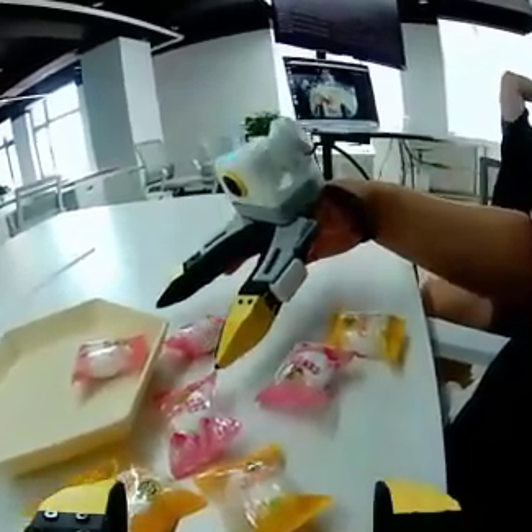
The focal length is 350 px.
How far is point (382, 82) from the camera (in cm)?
327.9
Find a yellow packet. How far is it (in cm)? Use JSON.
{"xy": [262, 511], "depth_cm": 14.4}
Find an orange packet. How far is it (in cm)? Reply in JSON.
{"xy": [375, 336], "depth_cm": 25.6}
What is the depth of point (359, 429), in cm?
20.5
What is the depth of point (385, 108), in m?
3.430
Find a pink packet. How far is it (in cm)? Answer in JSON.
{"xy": [306, 375], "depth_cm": 22.3}
